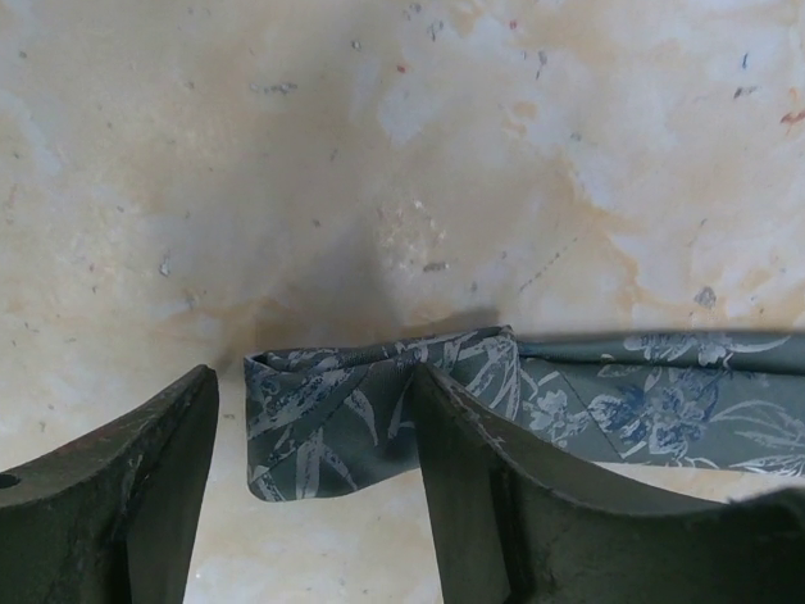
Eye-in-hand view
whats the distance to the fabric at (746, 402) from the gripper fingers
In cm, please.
13.3 cm
